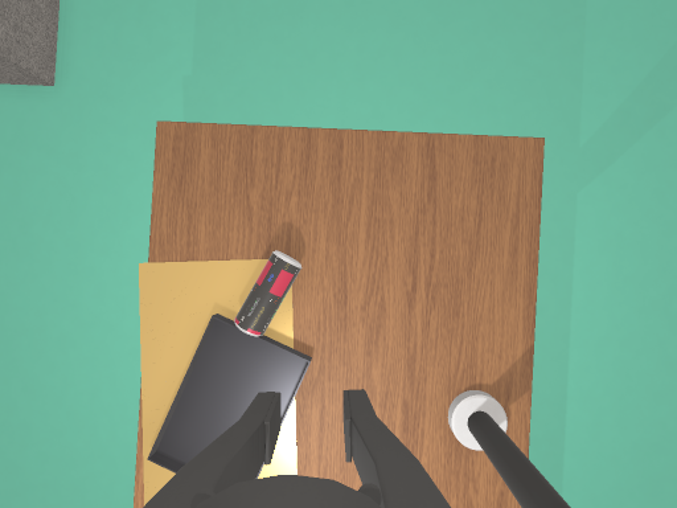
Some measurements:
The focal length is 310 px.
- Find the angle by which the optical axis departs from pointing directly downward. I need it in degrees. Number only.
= 2
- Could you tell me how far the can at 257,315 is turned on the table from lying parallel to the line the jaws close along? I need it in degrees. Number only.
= 59
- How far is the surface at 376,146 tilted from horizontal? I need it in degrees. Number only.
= 0
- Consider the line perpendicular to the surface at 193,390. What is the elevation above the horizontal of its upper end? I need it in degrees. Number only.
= 89
